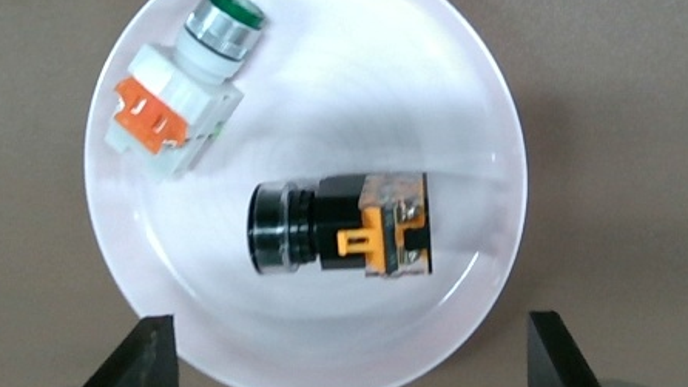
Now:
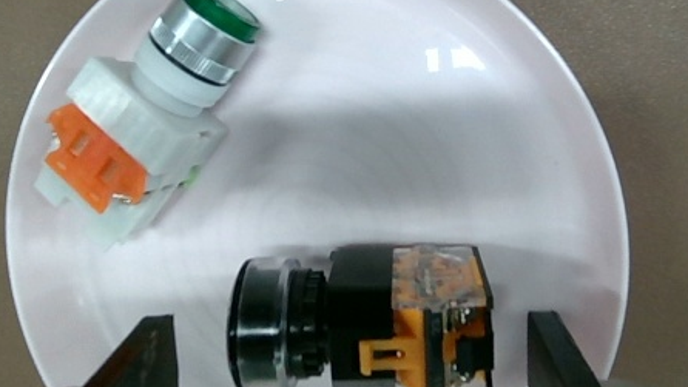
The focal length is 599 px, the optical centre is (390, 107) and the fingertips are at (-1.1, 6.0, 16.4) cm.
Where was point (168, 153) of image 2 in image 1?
[201, 110]
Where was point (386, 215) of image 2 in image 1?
[361, 154]
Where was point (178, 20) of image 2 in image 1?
[205, 15]
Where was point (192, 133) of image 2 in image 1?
[217, 96]
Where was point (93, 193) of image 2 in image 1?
[149, 140]
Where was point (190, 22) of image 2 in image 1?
[214, 15]
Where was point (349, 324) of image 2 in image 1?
[330, 219]
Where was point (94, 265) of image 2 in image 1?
[148, 198]
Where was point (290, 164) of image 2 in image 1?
[290, 119]
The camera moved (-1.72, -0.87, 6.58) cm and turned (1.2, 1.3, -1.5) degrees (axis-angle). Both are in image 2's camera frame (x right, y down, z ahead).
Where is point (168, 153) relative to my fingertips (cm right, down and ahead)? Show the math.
Same point in image 1: (201, 110)
Lens distortion: small
Corrected for the turn = (201, 110) rotated by (-1.2, -1.3, 1.5) degrees = (186, 117)
Disparity in y = 117 - 153 = -36 px
Pixels from centre = 117 - 107 = 10 px
Depth = (focal length × move down - pixels from centre × move ahead) / disparity = (599 × (-0.87) - 10 × 6.58) / (-36) = (-521.13 - 65.8) / (-36) = -586.93 / (-36) = 16.3 cm
Right of the camera = (x - centre x) × depth / focal length = (168 - 390) × 16.3 / 599 = -6.0 cm
Down from the camera = (y - centre y) × depth / focal length = (153 - 107) × 16.3 / 599 = 1.3 cm
Offset = (right, down, depth) - fingertips = (-6.0, 1.3, 16.3) - (-1.1, 6.0, 16.4) = (-4.9, -4.7, -0.1) cm
Between the fingers? no
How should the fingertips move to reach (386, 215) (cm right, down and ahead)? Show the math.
Same point in image 1: (361, 154)
Lens distortion: small
Corrected for the turn = (361, 154) rotated by (-1.2, -1.3, 1.5) degrees = (346, 166)
Disparity in y = 166 - 215 = -49 px
Pixels from centre = 166 - 107 = 59 px
Depth = (focal length × move down - pixels from centre × move ahead) / disparity = (599 × (-0.87) - 59 × 6.58) / (-49) = (-521.13 - 388.22) / (-49) = -909.35 / (-49) = 18.6 cm
Right of the camera = (x - centre x) × depth / focal length = (386 - 390) × 18.6 / 599 = -0.1 cm
Down from the camera = (y - centre y) × depth / focal length = (215 - 107) × 18.6 / 599 = 3.4 cm
Offset = (right, down, depth) - fingertips = (-0.1, 3.4, 18.6) - (-1.1, 6.0, 16.4) = (1.0, -2.6, 2.2) cm
Between the fingers? no
